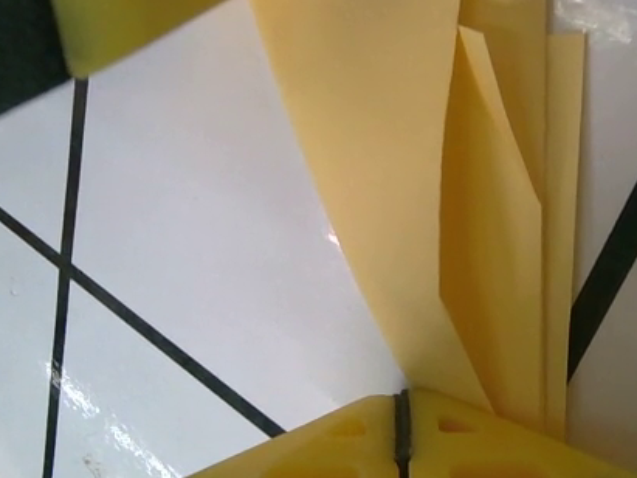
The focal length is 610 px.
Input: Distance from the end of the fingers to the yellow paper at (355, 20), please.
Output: roughly 6.0 centimeters
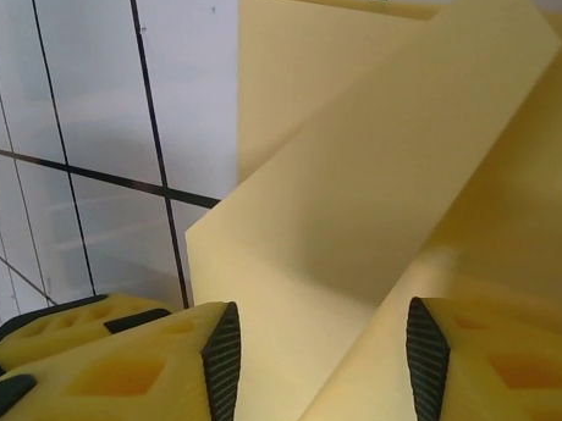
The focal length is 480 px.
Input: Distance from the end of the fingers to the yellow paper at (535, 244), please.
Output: roughly 4.1 centimeters
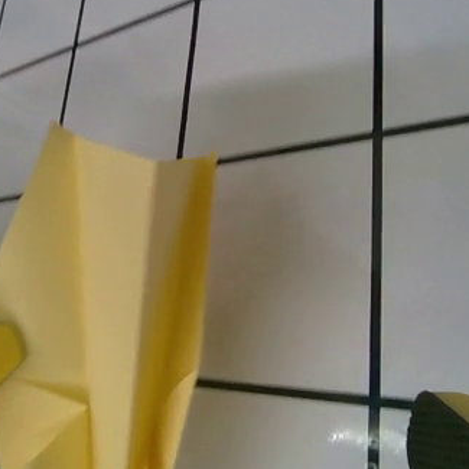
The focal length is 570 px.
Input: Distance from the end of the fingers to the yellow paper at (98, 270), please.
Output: roughly 11.3 centimeters
